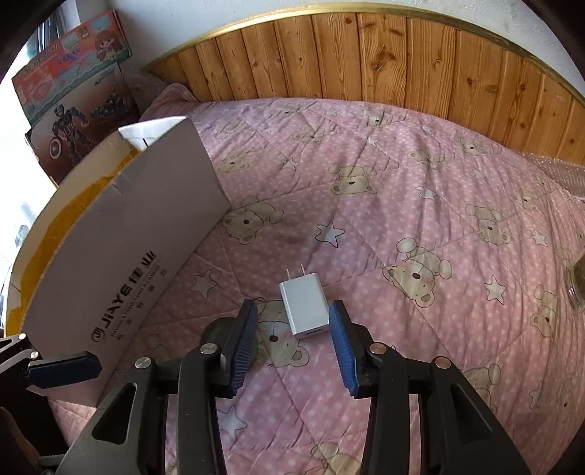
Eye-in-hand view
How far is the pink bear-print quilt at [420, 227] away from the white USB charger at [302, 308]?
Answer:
around 14.1cm
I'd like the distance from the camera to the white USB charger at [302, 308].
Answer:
around 15.4cm
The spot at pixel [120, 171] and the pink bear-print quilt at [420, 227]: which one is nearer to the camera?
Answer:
the spot at pixel [120, 171]
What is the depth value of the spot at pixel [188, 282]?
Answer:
around 20.4cm
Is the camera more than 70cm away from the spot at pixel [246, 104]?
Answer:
no
